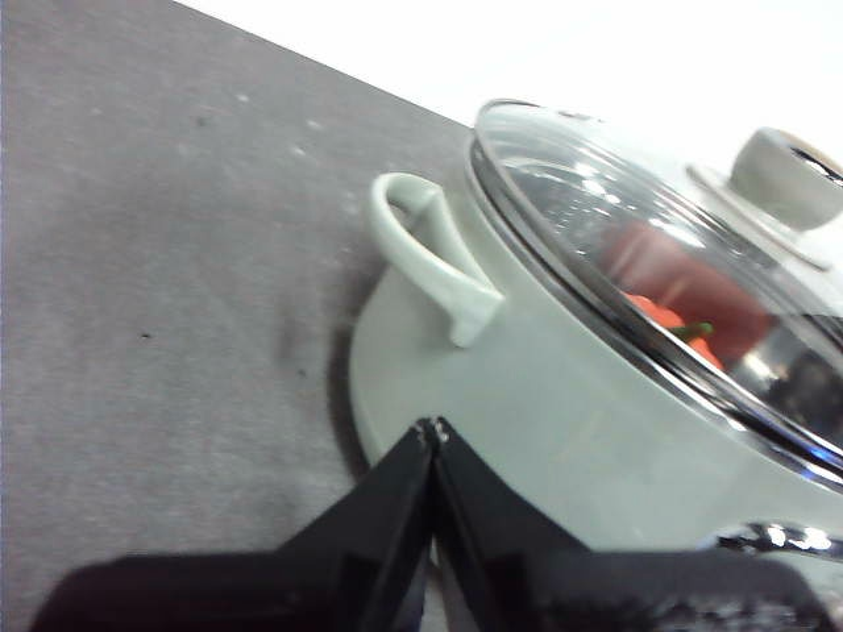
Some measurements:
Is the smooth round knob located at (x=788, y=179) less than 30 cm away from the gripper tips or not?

Yes

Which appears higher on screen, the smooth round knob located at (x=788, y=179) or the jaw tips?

The smooth round knob located at (x=788, y=179)

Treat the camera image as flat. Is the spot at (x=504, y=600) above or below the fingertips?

Below

